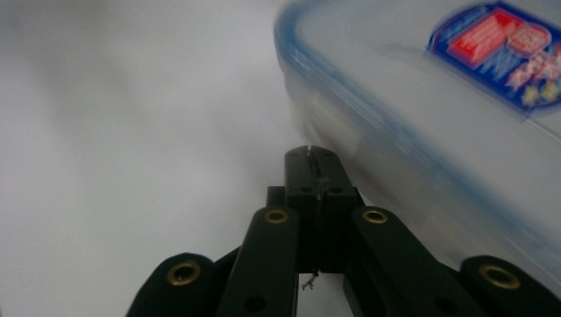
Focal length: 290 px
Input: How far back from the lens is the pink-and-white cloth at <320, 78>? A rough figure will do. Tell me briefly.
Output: I can't answer that: there isn't a pink-and-white cloth in the photo.
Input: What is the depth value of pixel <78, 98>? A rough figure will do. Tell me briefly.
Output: Along the camera's viewing axis, pixel <78, 98> is 15 cm out.
